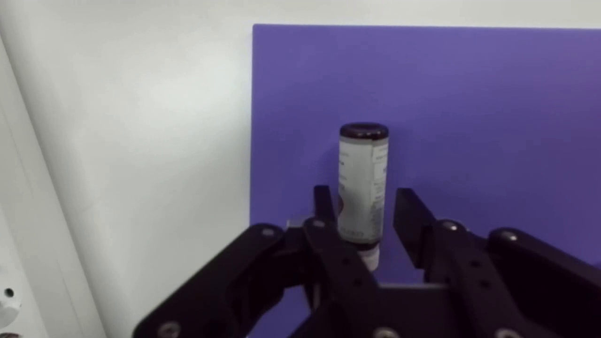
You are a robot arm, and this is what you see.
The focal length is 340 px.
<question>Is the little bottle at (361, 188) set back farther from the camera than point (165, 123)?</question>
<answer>No.</answer>
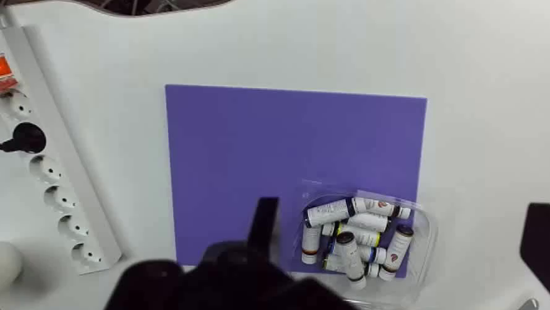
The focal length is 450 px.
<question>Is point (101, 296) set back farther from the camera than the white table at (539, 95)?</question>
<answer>Yes.</answer>
